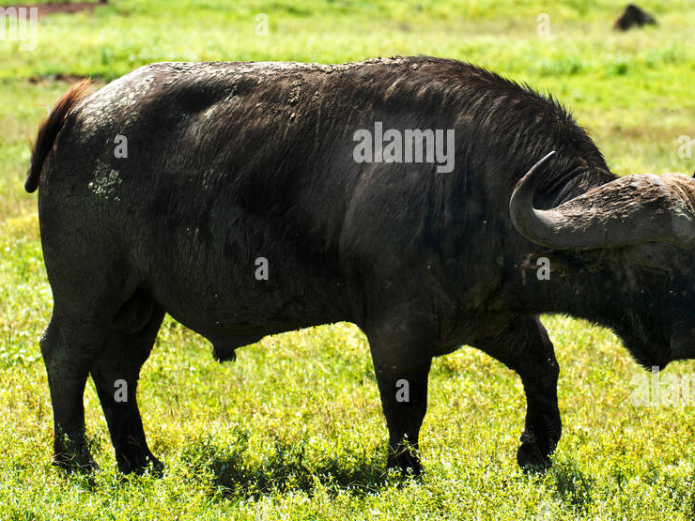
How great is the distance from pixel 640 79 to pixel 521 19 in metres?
12.5

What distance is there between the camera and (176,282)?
8.37m

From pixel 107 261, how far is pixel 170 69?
4.57ft

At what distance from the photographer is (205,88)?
8508 millimetres

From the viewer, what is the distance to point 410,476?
7888mm

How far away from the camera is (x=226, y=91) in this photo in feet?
27.7

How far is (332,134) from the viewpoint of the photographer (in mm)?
8066

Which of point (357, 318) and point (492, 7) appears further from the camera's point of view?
point (492, 7)

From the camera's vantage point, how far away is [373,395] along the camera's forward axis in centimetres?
993

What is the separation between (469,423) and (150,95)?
327cm

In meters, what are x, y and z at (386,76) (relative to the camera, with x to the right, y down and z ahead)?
(0.25, -1.19, 8.14)

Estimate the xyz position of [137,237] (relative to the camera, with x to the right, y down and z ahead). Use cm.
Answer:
(-138, -16, 839)

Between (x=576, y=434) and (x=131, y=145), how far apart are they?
3704 mm

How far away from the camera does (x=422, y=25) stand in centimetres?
3745

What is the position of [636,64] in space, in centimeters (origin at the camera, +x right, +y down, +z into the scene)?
(667, -452, 2878)

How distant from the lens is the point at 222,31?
3427 cm

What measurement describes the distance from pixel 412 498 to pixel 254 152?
2405 mm

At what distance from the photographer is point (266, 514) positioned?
24.5ft

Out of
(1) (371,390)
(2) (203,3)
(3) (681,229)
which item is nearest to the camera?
(3) (681,229)

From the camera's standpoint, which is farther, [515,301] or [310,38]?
[310,38]

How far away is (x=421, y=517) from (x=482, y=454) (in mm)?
1409

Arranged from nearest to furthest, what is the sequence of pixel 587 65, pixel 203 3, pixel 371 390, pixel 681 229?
pixel 681 229, pixel 371 390, pixel 587 65, pixel 203 3

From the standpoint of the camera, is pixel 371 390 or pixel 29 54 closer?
pixel 371 390
